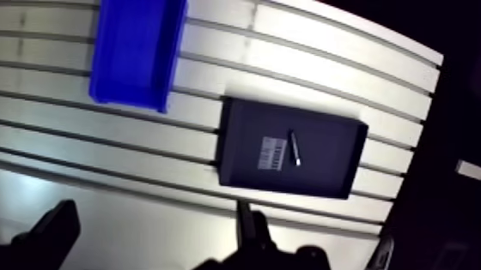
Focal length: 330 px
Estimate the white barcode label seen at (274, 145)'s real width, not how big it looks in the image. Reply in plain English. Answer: To grasp the white barcode label seen at (274, 145), the gripper must open about 3.6 centimetres.
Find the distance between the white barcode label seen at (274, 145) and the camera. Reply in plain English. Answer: In camera coordinates, the white barcode label seen at (274, 145) has a depth of 48.4 centimetres.
